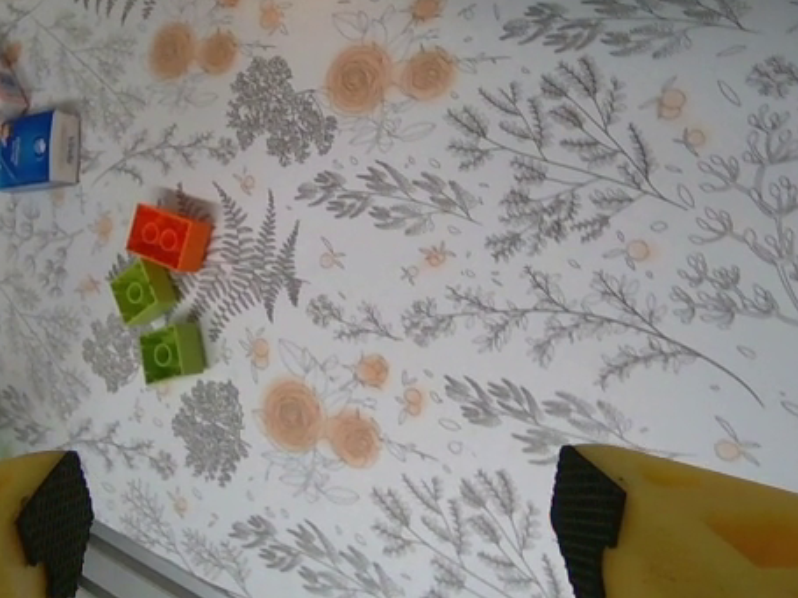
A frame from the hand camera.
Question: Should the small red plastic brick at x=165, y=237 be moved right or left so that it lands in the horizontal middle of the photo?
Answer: Right

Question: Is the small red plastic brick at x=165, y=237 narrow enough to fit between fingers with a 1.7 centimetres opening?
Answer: No

